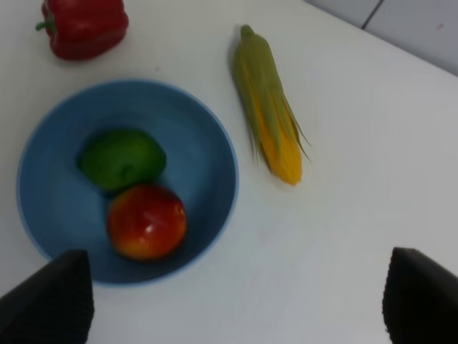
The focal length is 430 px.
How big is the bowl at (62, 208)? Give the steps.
Real size ≈ 19.8 cm
Edge pixels: (18, 182), (237, 182)
Apparent size = 237 − 18 = 219 px
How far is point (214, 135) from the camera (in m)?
0.440
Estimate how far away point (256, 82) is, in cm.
49.4
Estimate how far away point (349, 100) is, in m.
0.547
